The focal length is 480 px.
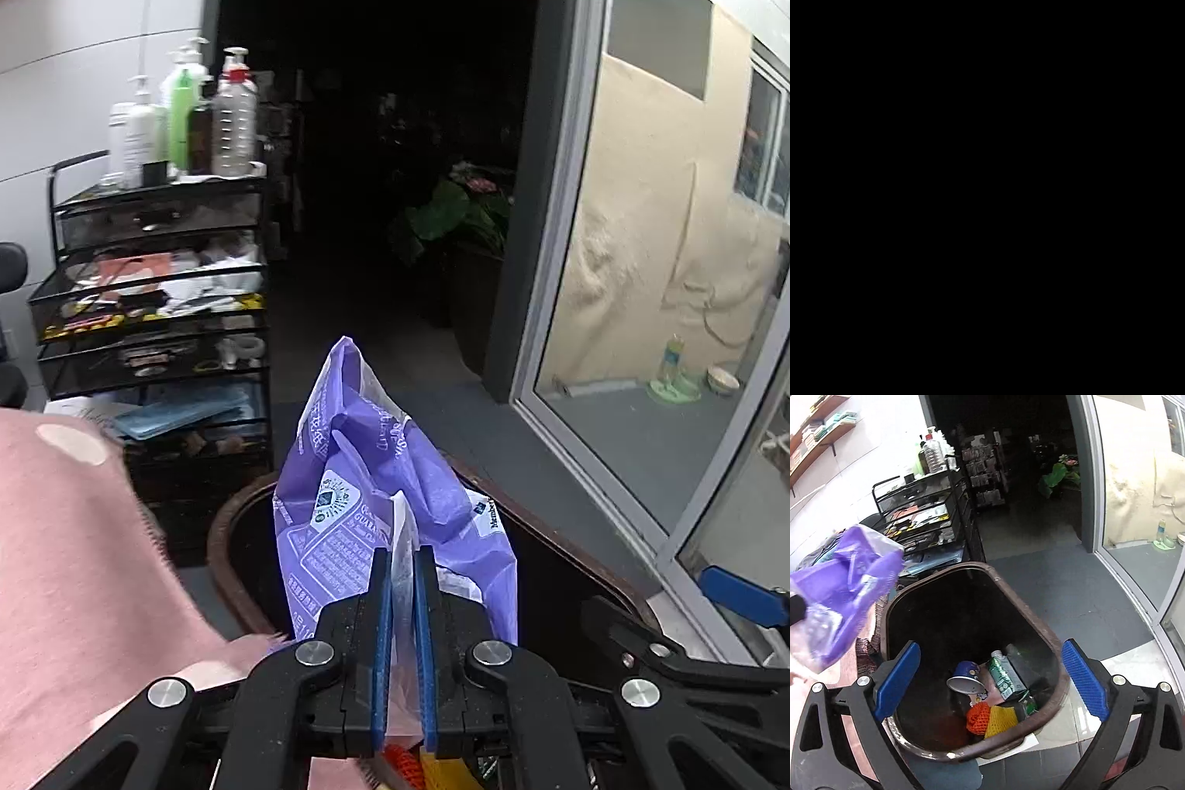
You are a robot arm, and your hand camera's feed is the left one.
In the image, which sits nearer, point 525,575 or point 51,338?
point 525,575

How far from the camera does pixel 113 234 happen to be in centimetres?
60.6

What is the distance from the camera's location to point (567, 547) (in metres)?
0.312

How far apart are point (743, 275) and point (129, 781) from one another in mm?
2489

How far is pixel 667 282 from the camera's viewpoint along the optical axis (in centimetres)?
163.3

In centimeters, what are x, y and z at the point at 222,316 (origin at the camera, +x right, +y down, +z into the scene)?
(-22.1, -10.3, 57.9)

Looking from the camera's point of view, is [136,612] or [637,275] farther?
[637,275]

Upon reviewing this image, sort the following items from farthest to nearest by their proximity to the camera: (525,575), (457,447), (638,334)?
(638,334)
(457,447)
(525,575)

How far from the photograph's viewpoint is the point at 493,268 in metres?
1.811

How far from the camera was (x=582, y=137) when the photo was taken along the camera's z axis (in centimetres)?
119.9

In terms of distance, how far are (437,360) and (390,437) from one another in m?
1.910

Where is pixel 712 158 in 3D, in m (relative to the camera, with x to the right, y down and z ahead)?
(1.228, -0.967, 1.399)

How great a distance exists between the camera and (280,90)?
2747 mm

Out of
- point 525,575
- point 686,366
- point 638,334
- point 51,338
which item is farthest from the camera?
point 686,366

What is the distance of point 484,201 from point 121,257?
1854 mm

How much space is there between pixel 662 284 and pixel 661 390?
1.561 feet

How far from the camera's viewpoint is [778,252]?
1.795 metres

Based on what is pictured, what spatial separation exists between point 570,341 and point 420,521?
160.8 cm

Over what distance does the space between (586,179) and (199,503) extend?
1.359m

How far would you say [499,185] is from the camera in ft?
7.123

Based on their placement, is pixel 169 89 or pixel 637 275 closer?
pixel 169 89

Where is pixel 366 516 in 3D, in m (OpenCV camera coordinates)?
(-0.008, 0.035, 0.137)

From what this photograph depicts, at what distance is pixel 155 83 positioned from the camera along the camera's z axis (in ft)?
2.765
